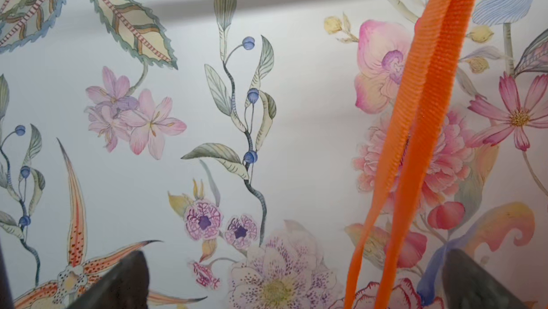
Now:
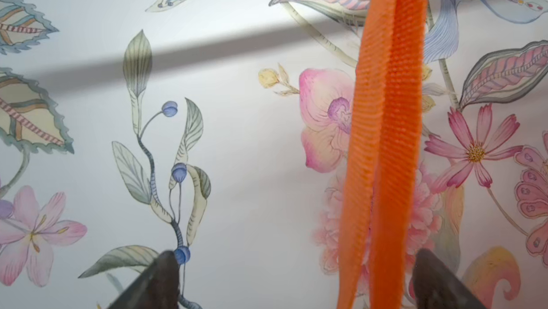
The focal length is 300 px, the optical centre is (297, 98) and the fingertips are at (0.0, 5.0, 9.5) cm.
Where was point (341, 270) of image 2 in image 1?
[373, 193]
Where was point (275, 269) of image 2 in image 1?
[320, 180]
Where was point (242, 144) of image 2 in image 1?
[303, 80]
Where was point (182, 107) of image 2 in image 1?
[258, 43]
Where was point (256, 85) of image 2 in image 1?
[321, 30]
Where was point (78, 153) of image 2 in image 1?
[181, 70]
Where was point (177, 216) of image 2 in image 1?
[249, 128]
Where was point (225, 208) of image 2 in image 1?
[285, 128]
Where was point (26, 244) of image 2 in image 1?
[147, 129]
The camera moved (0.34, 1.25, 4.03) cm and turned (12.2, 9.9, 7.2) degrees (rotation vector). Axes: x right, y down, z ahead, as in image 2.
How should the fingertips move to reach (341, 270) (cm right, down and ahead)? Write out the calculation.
Match in image 1: (373, 193)
Lens distortion: small, but non-square pixels can throw off triangulation
Depth by eye ≈ 10.9 cm
Right of the camera ≈ 1.6 cm
Down from the camera ≈ 5.9 cm
Offset = (right, down, depth) - fingertips = (1.6, 5.9, 10.9) - (0.0, 5.0, 9.5) = (1.6, 0.9, 1.4) cm
Between the fingers? maybe
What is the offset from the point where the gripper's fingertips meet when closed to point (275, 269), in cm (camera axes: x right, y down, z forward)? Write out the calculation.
Match in image 1: (320, 180)
Lens distortion: small, but non-square pixels can throw off triangulation
Depth by eye ≈ 23.0 cm
Right of the camera ≈ -1.7 cm
Down from the camera ≈ 12.3 cm
Offset = (right, down, depth) - fingertips = (-1.7, 12.3, 23.0) - (0.0, 5.0, 9.5) = (-1.7, 7.3, 13.5) cm
Between the fingers? no
